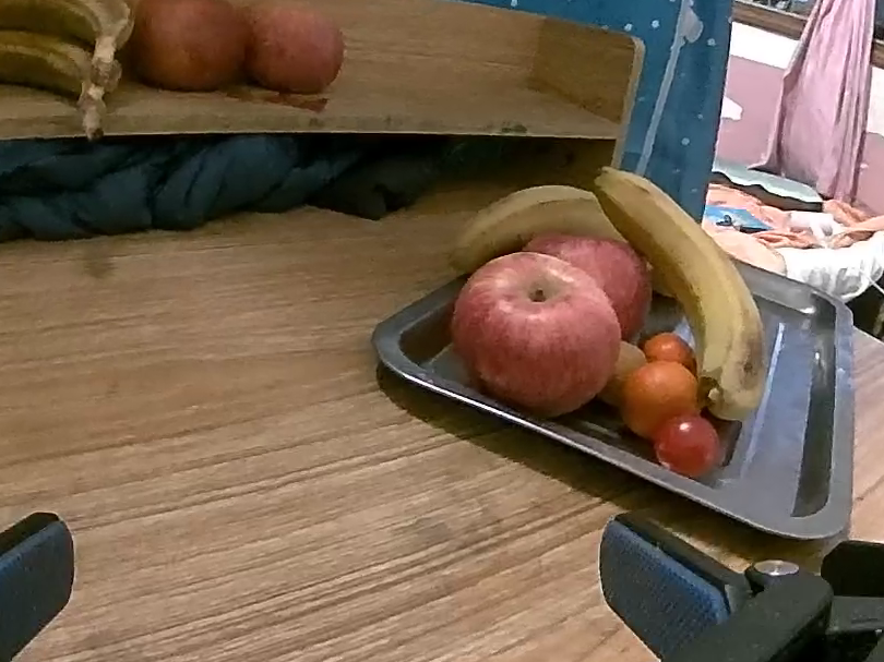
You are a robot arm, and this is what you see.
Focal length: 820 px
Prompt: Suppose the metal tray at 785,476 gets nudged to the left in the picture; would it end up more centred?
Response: yes

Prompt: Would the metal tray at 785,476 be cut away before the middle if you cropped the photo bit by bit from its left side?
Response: no

